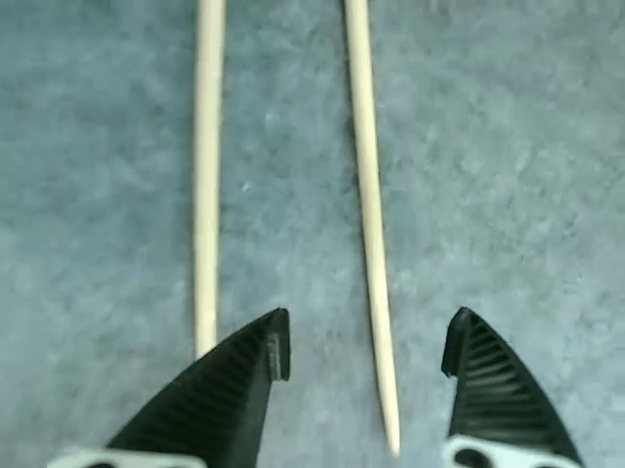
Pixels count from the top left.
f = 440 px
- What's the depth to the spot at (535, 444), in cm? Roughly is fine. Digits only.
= 8
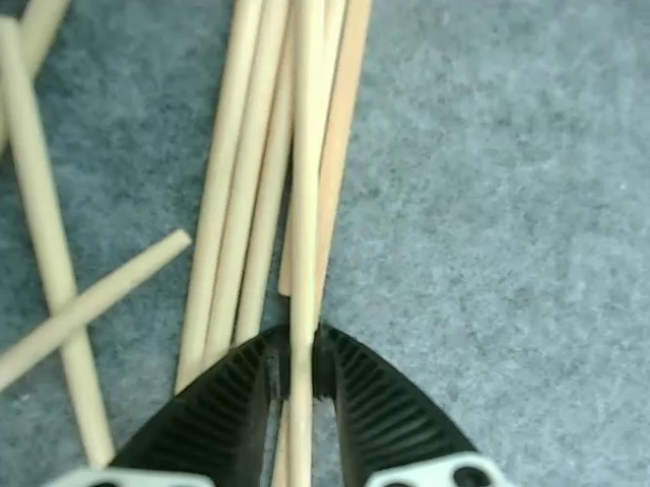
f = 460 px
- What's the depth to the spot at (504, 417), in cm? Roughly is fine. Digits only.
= 15
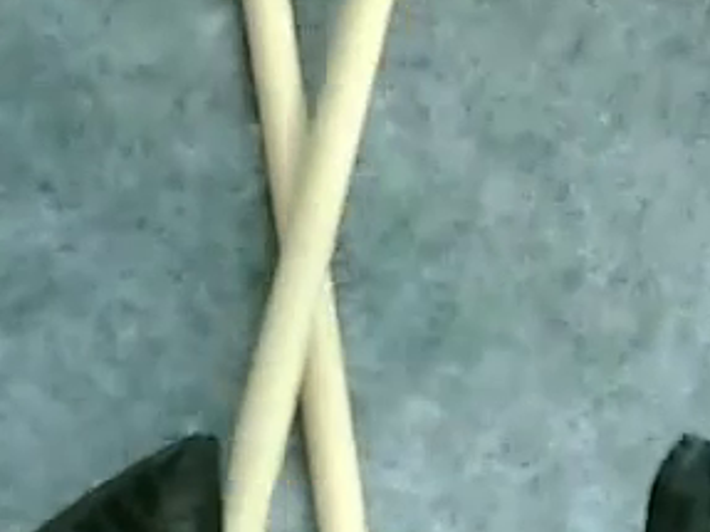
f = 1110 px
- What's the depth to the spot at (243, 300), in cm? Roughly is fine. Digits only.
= 15
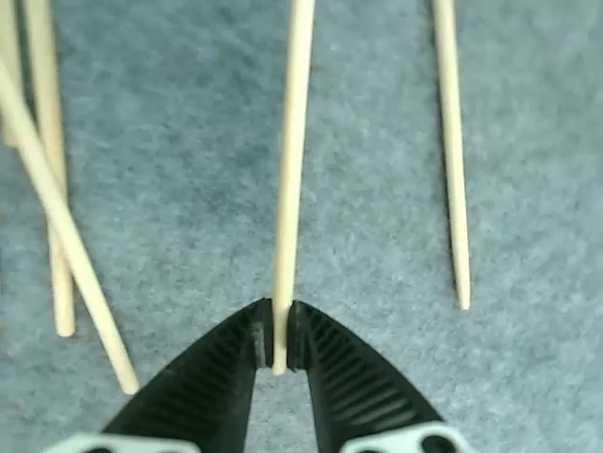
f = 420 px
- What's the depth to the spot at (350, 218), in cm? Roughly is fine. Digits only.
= 16
